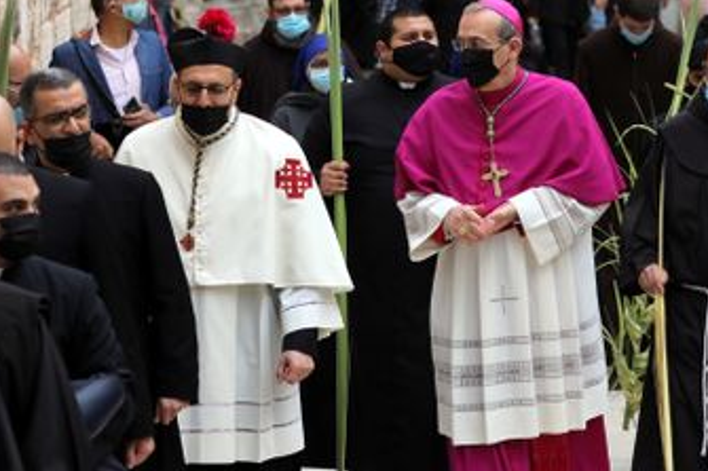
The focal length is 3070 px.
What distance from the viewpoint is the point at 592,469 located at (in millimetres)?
9515

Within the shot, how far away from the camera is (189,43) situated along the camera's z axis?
876 centimetres

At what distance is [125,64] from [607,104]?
2.64 metres

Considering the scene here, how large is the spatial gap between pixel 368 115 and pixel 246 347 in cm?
183

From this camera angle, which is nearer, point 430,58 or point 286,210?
point 286,210

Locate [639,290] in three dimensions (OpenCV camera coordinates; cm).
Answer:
(93, 18, 995)

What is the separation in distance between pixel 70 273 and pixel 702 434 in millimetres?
3607

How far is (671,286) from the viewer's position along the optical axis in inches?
394

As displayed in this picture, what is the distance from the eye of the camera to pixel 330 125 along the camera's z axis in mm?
10375

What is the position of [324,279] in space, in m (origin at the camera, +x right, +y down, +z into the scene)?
(-0.08, 0.12, 8.59)

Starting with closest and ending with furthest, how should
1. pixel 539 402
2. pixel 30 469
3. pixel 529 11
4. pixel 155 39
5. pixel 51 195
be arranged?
pixel 30 469
pixel 51 195
pixel 539 402
pixel 155 39
pixel 529 11

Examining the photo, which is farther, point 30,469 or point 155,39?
point 155,39

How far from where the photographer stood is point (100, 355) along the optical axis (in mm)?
6830

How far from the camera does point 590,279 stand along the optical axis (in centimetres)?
944

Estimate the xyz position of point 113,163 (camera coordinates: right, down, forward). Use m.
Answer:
(-0.62, -0.18, 7.93)

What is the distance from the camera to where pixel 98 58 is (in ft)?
37.5

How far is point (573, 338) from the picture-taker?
9.26 meters

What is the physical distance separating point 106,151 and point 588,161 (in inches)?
57.2

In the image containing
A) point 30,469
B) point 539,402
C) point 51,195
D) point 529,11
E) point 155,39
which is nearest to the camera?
point 30,469

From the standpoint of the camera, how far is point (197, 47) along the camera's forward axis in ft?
28.7

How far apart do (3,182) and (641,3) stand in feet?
22.5

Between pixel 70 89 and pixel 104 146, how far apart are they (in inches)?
44.1

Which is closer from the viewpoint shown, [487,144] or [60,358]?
[60,358]
